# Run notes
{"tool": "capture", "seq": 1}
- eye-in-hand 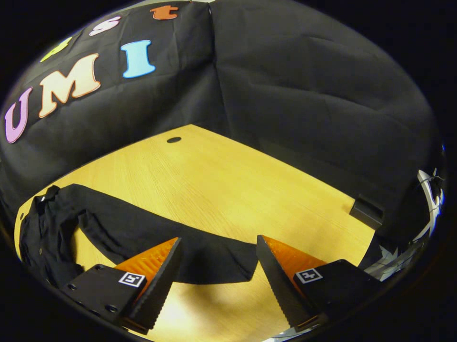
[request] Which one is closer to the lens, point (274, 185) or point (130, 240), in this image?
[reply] point (130, 240)
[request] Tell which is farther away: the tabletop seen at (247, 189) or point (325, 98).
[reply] point (325, 98)
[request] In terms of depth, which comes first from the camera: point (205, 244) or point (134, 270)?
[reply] point (134, 270)
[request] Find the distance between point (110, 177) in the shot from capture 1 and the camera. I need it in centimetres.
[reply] about 32 centimetres
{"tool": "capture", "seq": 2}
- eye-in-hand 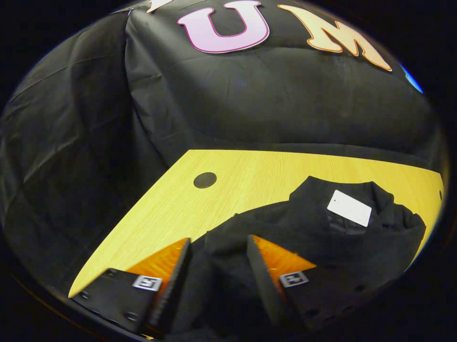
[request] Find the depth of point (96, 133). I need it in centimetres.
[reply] about 41 centimetres
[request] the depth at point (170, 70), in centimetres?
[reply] about 44 centimetres
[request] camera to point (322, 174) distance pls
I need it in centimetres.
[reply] about 27 centimetres
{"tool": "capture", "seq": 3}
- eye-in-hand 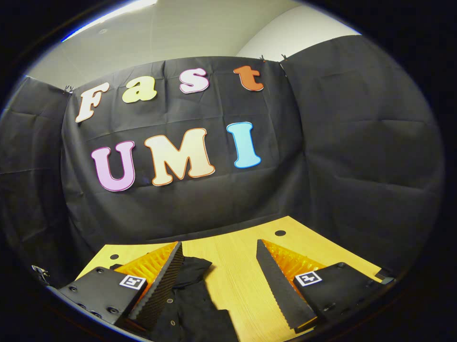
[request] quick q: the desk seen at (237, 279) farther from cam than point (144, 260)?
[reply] yep
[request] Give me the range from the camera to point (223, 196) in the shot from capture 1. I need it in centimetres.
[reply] about 26 centimetres
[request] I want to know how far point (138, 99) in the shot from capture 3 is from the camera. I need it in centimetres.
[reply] about 76 centimetres
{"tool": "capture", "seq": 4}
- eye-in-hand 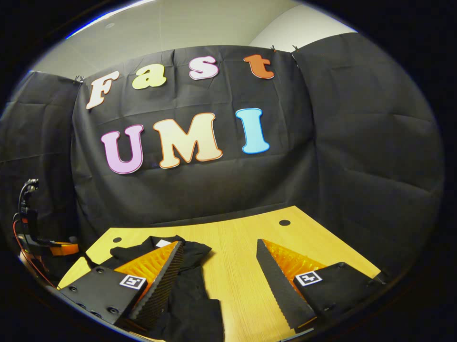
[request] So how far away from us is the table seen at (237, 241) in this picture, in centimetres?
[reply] about 54 centimetres
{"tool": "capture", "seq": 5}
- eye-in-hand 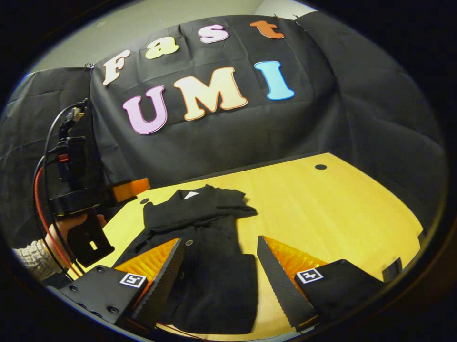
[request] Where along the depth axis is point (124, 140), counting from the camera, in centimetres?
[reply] about 84 centimetres
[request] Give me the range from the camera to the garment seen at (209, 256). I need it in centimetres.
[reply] about 29 centimetres
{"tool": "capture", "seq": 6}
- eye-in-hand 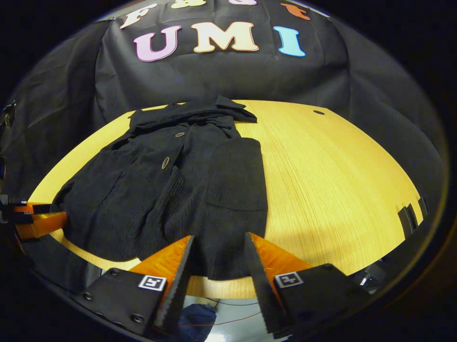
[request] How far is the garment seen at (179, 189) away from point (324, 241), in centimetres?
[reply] about 19 centimetres
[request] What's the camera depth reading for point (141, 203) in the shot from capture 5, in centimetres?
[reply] about 62 centimetres
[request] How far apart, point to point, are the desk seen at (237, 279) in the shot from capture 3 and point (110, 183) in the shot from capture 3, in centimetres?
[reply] about 83 centimetres
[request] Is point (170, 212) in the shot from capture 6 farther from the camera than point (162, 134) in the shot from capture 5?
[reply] nope
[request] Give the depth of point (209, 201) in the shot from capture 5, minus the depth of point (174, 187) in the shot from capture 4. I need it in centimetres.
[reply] -38 centimetres
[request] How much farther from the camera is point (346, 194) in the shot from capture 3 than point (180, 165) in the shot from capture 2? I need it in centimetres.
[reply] 37 centimetres
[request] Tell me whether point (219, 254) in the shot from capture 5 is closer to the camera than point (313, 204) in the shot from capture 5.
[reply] yep
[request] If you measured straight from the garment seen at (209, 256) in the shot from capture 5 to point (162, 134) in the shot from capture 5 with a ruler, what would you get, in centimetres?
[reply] about 77 centimetres
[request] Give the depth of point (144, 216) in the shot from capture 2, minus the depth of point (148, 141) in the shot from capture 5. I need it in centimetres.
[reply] -59 centimetres
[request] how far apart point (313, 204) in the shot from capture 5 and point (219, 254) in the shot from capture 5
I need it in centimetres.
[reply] about 28 centimetres
